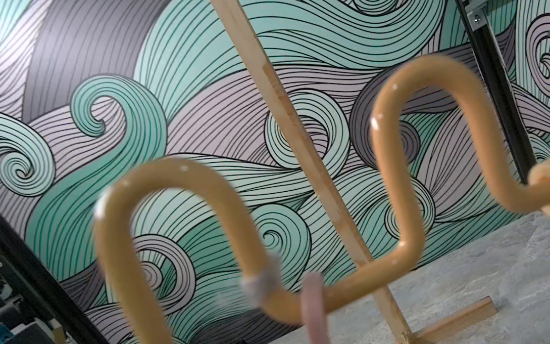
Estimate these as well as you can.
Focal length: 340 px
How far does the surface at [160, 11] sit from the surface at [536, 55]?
Estimated: 26.1 in.
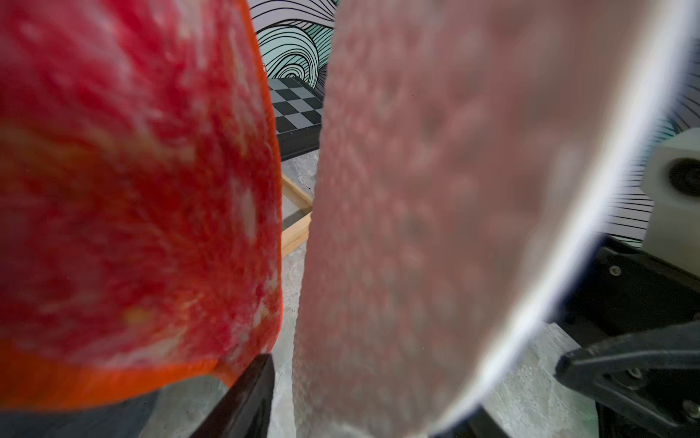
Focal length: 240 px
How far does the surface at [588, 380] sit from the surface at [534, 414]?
Estimated: 9.4 in.
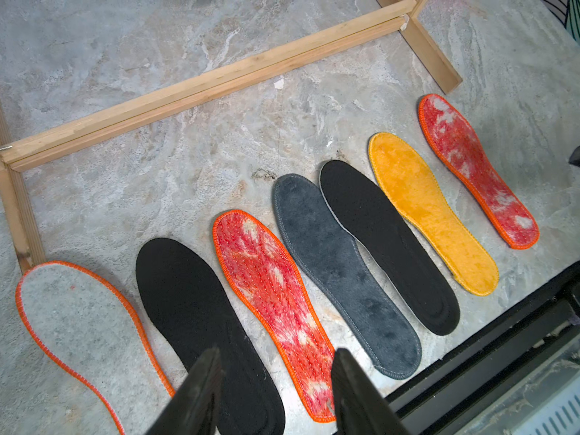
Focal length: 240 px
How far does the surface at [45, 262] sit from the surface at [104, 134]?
Estimated: 6.0 in.
